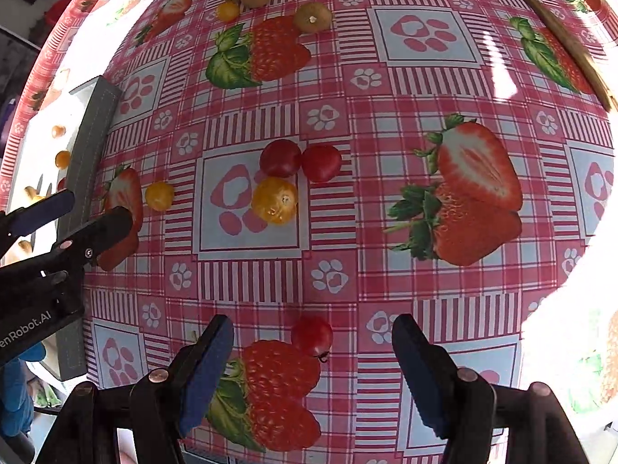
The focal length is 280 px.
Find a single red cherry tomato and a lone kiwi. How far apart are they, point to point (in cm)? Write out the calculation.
Single red cherry tomato: at (312, 335), depth ≈ 13.3 cm
Lone kiwi: at (313, 18), depth ≈ 14.5 cm
Offset across the image ≈ 20.0 cm
Depth offset = 14.5 - 13.3 = 1.2 cm
Total distance = √(offset across the image² + depth offset²) = √(20.0² + 1.2²) = 20.0 cm
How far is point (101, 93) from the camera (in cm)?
17.8
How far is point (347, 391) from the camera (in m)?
0.143
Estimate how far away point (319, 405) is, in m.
0.145
